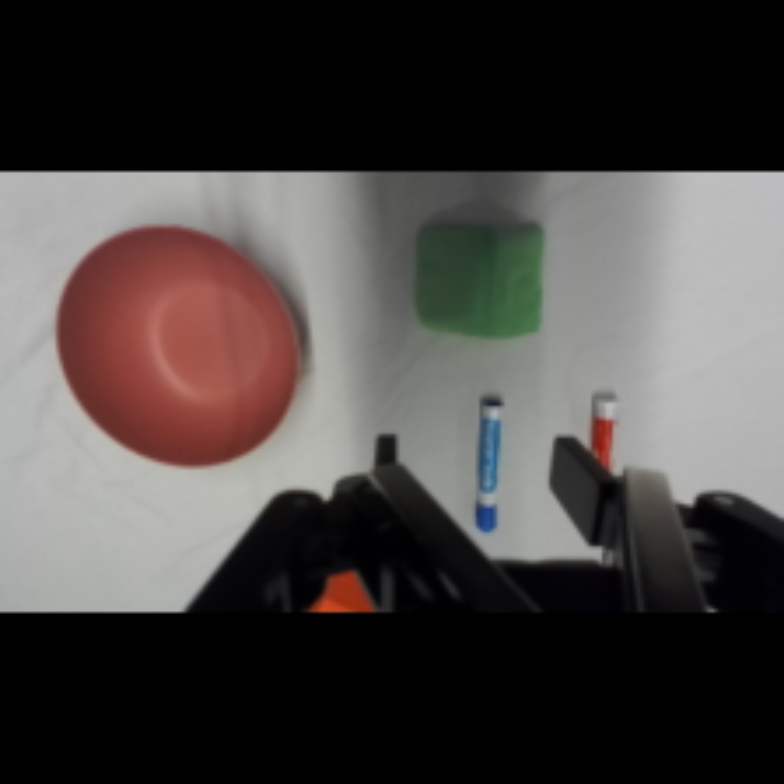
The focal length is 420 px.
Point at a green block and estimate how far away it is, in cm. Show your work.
Pixel: (481, 274)
Edge pixels: (418, 283), (540, 283)
Span in the image = 540 - 418 = 122 px
Physical span ≈ 9.7 cm
Depth = focal length * physical span / span in the image = 420 * 9.7 / 122 = 33.4 cm
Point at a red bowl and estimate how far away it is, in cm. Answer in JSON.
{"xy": [176, 344], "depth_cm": 35.3}
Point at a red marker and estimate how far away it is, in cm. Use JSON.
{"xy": [603, 425], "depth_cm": 35.9}
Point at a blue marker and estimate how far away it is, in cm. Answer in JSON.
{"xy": [491, 460], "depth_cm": 36.7}
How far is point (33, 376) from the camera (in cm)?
37.0
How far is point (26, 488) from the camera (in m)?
0.40
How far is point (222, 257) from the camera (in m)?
0.32
